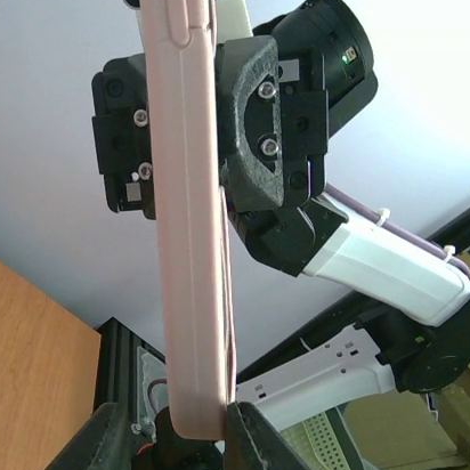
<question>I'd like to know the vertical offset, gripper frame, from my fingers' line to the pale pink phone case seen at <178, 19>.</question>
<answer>up: 79 mm</answer>
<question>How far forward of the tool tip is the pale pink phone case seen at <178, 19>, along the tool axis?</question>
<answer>21 mm</answer>
